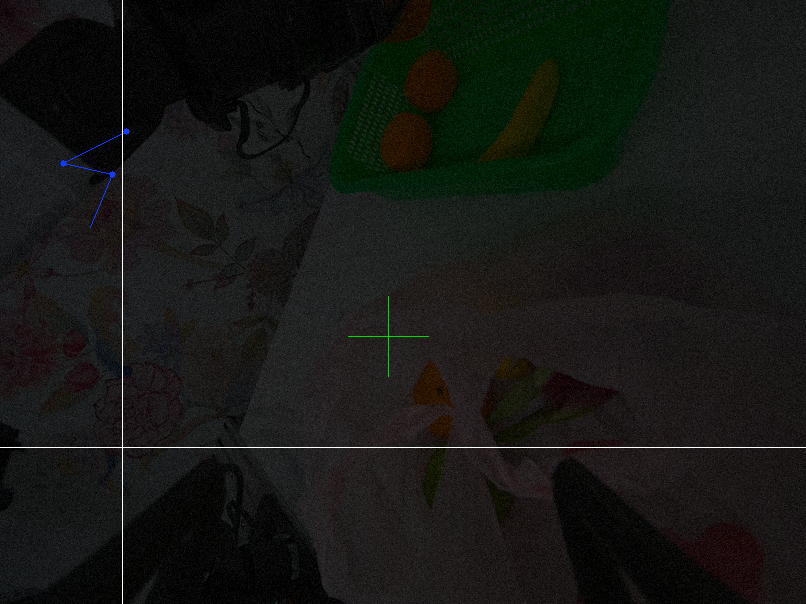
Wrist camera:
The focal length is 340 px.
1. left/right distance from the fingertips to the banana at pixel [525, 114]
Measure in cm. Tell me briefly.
Estimate: 15.3 centimeters right.
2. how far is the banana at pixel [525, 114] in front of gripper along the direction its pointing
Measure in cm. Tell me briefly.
About 32.6 centimeters.
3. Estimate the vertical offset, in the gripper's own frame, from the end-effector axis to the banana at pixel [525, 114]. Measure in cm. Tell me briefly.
7.9 centimeters up in the tool frame.
